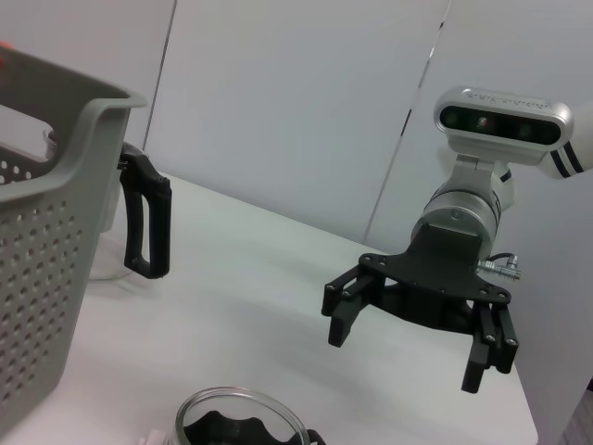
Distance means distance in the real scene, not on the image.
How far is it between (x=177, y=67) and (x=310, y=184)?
0.910 ft

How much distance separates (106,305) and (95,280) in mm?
45

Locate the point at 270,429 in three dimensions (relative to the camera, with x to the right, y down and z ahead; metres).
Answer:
(-0.014, 0.141, 0.395)

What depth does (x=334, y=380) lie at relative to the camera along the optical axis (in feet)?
1.586

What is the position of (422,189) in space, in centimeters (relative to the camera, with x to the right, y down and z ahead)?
(19.9, -5.6, 85.7)

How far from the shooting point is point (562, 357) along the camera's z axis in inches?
33.65

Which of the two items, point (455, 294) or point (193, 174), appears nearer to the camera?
point (455, 294)

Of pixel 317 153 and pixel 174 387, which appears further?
pixel 317 153

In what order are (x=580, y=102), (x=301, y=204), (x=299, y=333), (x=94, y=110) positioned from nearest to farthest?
(x=94, y=110)
(x=299, y=333)
(x=580, y=102)
(x=301, y=204)

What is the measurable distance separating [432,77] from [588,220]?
29.5cm

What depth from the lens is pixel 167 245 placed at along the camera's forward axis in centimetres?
50.7

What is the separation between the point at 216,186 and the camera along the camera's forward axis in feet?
3.038

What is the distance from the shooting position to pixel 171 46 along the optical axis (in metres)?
0.878

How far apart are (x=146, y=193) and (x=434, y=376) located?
31.8 cm

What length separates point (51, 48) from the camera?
35.05 inches

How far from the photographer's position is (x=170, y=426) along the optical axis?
36.8 centimetres

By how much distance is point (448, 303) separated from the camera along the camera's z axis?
1.161ft

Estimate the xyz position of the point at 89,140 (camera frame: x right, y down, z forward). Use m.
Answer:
(-0.094, -0.041, 0.267)

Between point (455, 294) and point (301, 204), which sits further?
point (301, 204)

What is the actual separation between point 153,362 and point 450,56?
602 mm

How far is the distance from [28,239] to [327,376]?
296 mm

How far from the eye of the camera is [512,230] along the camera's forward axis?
820 mm

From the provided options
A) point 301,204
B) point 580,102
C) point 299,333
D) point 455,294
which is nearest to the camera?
point 455,294
